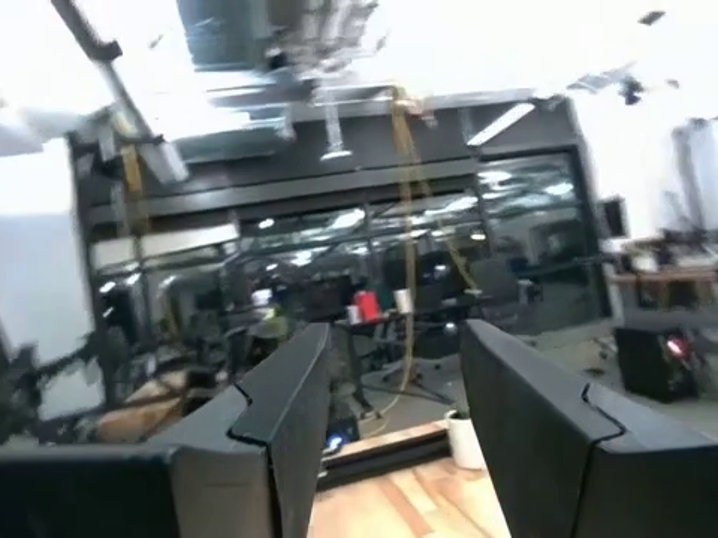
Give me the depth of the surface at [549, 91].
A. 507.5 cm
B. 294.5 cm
A
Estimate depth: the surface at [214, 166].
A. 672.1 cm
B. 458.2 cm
B
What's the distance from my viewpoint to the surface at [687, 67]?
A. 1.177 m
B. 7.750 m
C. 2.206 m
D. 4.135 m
D
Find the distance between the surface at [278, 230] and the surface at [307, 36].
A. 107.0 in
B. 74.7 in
B
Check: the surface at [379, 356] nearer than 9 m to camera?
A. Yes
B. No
A
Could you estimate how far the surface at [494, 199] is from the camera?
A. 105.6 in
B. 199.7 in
B
